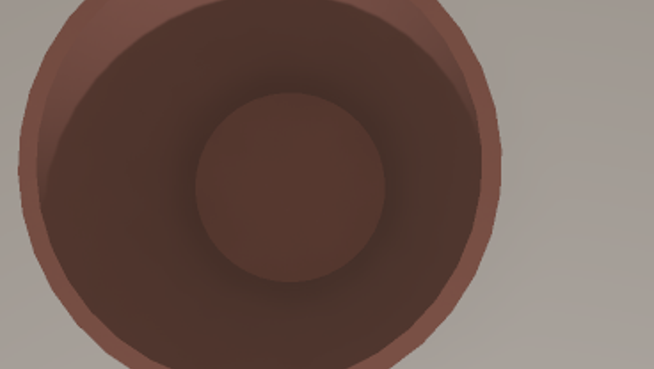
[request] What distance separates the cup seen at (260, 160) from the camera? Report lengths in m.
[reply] 0.291 meters.
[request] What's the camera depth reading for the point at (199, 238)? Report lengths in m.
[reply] 0.280 meters.
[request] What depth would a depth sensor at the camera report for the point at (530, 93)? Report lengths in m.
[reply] 0.294 meters.
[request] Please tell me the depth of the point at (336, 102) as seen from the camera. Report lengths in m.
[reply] 0.287 meters.
